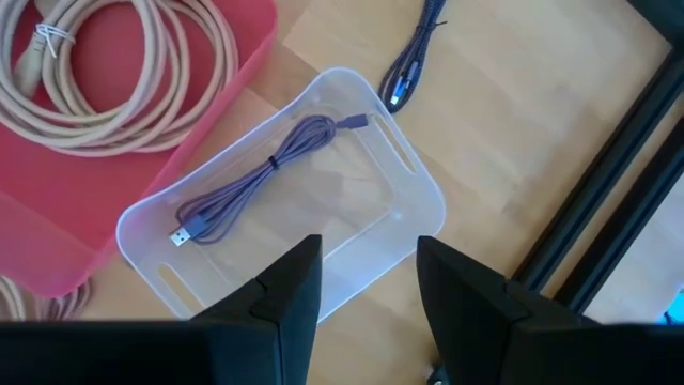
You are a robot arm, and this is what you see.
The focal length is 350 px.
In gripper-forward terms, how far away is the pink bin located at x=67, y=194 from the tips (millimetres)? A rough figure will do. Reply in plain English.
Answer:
The pink bin is 171mm ahead.
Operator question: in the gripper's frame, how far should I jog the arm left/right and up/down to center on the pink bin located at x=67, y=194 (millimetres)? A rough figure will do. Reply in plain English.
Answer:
It's 238mm left and 48mm down.
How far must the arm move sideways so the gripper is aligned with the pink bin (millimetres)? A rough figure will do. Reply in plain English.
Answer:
Looks like 238mm left.
